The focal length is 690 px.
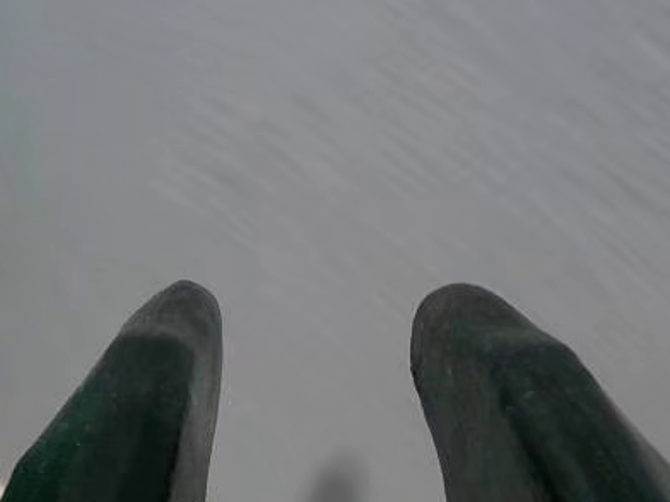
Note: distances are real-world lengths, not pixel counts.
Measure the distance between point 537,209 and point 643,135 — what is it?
0.028 m

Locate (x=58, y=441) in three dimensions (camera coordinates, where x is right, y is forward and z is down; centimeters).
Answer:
(-2.6, 6.2, 1.8)

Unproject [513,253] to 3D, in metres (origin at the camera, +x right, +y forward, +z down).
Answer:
(0.043, 0.173, 0.001)

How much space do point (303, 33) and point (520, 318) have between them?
12.9cm

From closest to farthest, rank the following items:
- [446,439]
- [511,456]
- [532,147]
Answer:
[511,456], [446,439], [532,147]

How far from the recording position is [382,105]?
18.3 cm

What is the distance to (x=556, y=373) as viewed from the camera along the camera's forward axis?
73 mm

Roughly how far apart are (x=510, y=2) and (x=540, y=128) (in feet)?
0.090

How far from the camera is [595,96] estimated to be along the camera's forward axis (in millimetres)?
148

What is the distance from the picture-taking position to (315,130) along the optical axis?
8.01 inches

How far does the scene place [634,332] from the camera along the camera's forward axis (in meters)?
0.162

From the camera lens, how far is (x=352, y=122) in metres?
0.192

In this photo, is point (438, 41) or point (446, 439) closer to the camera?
point (446, 439)

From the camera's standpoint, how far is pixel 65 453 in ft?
0.197

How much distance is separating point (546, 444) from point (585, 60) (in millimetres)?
103

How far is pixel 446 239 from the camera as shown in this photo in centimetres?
18.5

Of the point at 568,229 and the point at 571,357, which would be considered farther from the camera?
the point at 568,229

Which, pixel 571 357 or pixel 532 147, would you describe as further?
pixel 532 147

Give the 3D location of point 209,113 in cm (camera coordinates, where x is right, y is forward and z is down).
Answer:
(-4.3, 23.5, -4.7)

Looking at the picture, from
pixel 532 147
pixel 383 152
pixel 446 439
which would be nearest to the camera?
pixel 446 439

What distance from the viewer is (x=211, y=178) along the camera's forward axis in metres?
0.248

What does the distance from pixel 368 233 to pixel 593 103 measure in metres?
0.074
